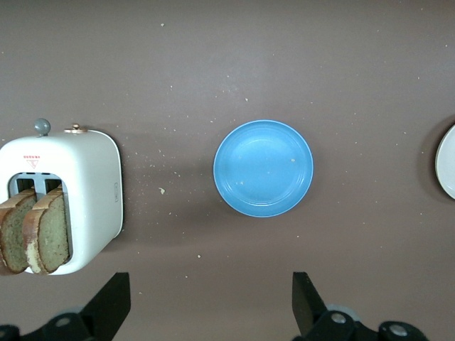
- Suppose the toaster moved straight down the image without any sideways drift. Would it end up in the left half of the frame?
= yes
- To look directly at the toaster, should a person facing the camera head-on turn right or left?
= right
